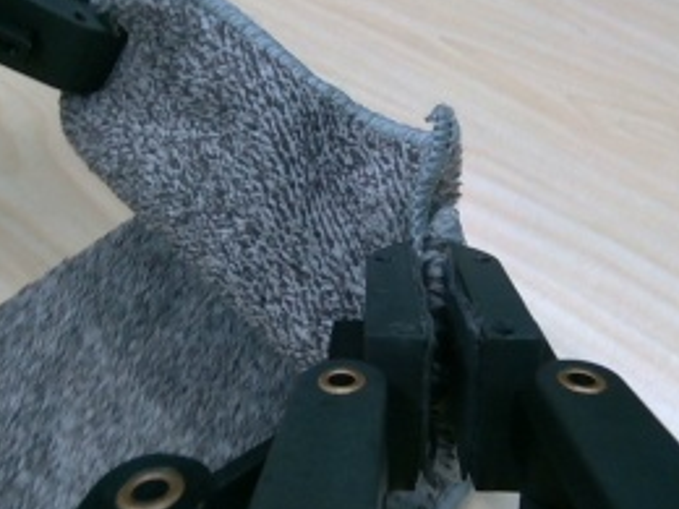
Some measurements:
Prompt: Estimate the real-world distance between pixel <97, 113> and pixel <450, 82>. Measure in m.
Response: The distance is about 0.169m.

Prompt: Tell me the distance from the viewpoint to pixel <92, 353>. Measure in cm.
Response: About 19.0cm.

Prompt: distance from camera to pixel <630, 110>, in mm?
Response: It's about 248mm away.

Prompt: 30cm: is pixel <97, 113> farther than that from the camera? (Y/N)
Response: N.

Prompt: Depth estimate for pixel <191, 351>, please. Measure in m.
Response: 0.179m.

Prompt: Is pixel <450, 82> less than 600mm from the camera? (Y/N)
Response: Y.

